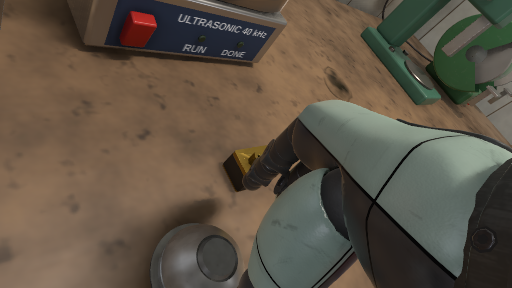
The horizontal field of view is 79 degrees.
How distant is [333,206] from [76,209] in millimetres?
162

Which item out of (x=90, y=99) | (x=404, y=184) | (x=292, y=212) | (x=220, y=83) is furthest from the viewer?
(x=220, y=83)

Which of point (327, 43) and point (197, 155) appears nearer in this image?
point (197, 155)

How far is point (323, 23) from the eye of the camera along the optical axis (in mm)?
652

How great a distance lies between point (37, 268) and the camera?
0.159 metres

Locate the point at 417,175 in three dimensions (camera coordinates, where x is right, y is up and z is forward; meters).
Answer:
(0.034, -0.007, 0.065)

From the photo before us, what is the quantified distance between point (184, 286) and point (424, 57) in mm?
1075

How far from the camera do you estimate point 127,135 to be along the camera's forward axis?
233 millimetres

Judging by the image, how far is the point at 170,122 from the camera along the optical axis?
0.865 ft

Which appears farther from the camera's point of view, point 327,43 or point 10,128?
point 327,43

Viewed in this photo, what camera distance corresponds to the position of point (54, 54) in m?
0.238

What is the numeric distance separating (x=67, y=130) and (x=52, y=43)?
8.3cm

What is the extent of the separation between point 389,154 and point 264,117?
273mm

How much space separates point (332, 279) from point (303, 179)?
0.031 meters

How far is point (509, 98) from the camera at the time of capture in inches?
41.76

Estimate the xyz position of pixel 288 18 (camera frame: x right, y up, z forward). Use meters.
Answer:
(0.058, 0.223, 0.556)

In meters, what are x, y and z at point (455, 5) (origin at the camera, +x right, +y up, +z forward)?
(0.727, 0.504, 1.140)

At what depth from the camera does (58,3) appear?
0.270 meters

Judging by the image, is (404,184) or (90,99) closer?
(404,184)

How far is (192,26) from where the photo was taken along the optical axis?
0.285m

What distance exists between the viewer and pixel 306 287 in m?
0.093

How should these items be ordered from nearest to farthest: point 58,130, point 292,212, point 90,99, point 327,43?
1. point 292,212
2. point 58,130
3. point 90,99
4. point 327,43

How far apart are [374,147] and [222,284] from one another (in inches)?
5.43
